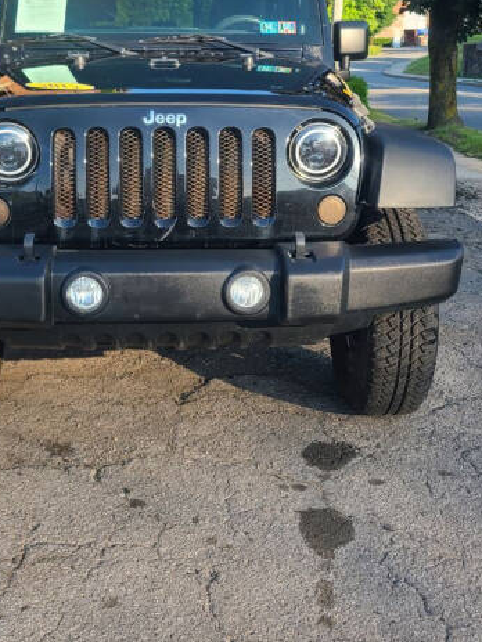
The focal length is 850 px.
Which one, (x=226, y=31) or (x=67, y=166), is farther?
(x=226, y=31)

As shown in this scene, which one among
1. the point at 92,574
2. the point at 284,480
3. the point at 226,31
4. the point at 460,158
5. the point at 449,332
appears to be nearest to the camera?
the point at 92,574

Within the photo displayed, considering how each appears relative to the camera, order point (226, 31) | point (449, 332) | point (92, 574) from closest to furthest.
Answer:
point (92, 574) < point (226, 31) < point (449, 332)

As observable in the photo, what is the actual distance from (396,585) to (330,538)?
11.3 inches

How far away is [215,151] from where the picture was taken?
2.73 metres

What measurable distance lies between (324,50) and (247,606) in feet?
8.32

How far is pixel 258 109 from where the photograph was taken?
2.75 metres

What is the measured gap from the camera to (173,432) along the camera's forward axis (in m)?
3.39

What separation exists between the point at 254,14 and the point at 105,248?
5.55ft

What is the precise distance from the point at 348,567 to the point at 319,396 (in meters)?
1.26

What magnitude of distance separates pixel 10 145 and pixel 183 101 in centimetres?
59

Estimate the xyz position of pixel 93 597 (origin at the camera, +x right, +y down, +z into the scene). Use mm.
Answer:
(-407, 755, 2396)

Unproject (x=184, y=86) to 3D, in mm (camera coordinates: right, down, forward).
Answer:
(-196, -820, 2909)

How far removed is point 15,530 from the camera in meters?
2.71

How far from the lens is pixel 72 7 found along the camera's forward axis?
3807 mm

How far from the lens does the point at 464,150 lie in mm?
11351

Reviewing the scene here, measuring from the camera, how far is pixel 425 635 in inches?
90.0

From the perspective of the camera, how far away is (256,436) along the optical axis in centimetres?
338

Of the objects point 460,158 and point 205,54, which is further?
point 460,158

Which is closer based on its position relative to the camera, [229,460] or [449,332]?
[229,460]

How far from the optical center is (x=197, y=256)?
8.70 feet

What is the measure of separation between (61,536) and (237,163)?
1.31 m

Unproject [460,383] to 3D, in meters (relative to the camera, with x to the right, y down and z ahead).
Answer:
(1.00, 0.28, 3.96)
